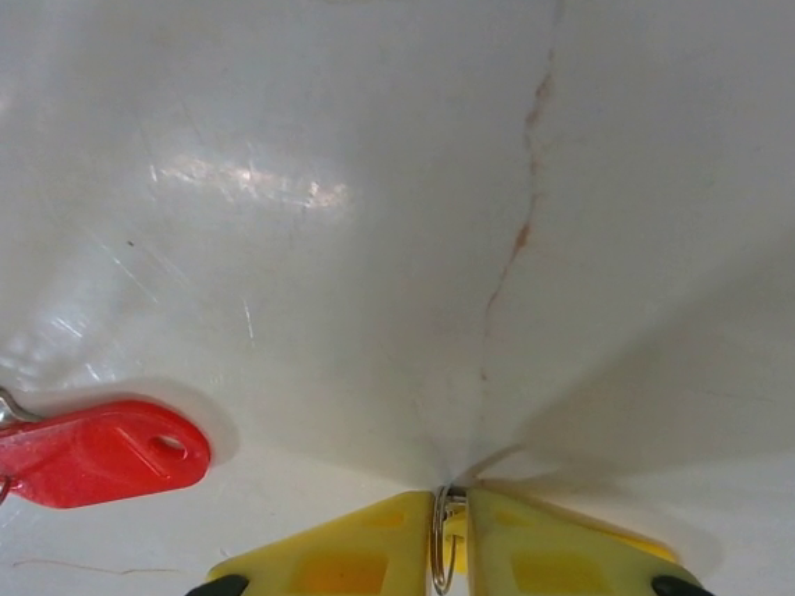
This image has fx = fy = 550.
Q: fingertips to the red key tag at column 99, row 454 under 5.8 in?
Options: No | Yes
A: Yes
